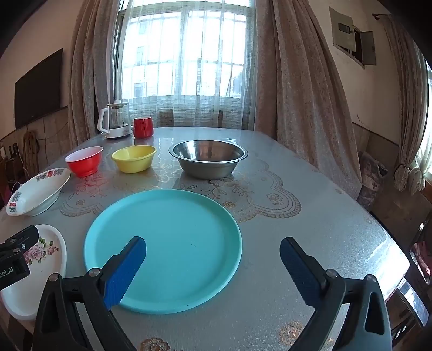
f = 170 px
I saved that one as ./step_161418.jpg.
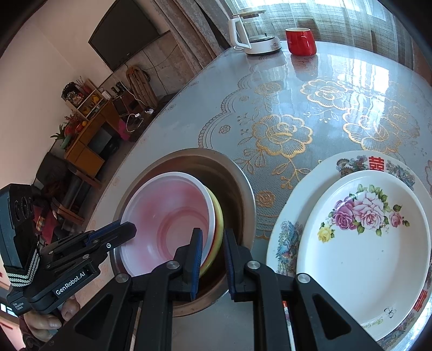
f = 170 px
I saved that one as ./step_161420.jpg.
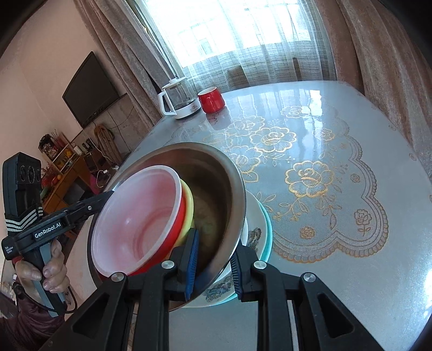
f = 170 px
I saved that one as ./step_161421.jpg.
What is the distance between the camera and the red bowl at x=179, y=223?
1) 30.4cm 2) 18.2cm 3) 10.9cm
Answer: 3
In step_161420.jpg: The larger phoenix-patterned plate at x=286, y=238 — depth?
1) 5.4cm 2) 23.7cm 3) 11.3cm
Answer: 3
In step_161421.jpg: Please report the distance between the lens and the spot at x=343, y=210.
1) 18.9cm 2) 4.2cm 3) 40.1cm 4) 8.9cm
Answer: 1
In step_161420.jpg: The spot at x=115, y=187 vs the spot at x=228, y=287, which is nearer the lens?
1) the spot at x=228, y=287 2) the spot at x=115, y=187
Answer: 1
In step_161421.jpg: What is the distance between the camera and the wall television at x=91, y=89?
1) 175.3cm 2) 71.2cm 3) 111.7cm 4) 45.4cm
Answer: 3
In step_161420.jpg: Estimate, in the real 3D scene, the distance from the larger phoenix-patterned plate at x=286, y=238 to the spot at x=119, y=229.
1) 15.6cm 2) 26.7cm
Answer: 1
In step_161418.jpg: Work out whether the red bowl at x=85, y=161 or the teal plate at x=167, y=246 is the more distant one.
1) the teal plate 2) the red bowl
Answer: 2
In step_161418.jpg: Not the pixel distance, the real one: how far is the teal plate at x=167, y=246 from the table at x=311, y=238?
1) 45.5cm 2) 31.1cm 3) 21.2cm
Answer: 3
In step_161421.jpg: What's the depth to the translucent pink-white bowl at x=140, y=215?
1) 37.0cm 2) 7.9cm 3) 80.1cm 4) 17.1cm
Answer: 4
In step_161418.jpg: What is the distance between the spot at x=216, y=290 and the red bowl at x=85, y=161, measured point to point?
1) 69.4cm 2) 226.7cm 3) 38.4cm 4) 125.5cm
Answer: 3
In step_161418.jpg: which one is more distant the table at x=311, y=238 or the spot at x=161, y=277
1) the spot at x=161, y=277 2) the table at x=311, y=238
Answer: 2
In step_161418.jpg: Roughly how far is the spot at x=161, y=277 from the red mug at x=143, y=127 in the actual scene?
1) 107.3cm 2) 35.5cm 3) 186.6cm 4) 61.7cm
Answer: 4
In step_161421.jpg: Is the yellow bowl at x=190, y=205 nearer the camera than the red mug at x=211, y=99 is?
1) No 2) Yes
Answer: 2
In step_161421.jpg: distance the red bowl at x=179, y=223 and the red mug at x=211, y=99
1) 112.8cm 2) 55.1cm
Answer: 2
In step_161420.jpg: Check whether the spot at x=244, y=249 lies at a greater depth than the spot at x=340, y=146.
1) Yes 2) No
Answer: 2
